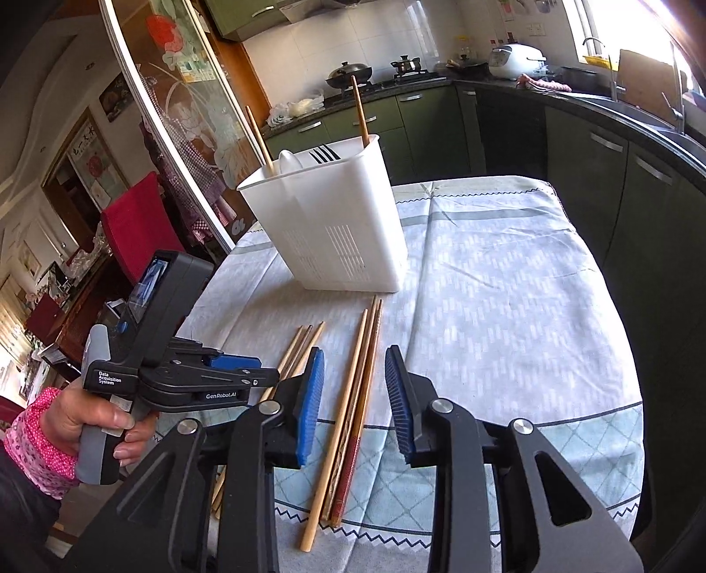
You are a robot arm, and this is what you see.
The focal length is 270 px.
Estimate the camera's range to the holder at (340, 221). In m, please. 0.240
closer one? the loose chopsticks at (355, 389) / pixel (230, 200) loose chopsticks at (355, 389)
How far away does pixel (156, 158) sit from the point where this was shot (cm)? 92.1
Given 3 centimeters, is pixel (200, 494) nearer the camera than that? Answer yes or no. No
